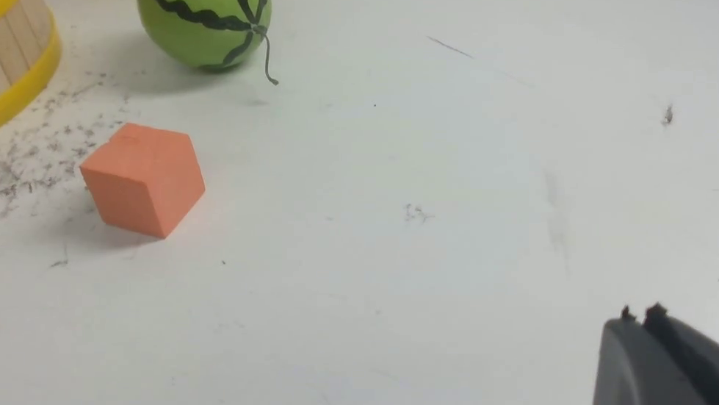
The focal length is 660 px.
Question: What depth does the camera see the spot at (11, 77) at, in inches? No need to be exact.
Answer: around 15 in

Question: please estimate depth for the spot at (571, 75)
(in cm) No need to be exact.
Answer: around 39 cm

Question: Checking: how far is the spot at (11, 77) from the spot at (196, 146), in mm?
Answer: around 121 mm

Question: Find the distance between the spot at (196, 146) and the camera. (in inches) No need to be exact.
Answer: around 14 in

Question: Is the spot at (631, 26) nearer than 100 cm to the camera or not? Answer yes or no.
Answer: yes

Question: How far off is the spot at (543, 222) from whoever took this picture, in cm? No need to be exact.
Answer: around 31 cm

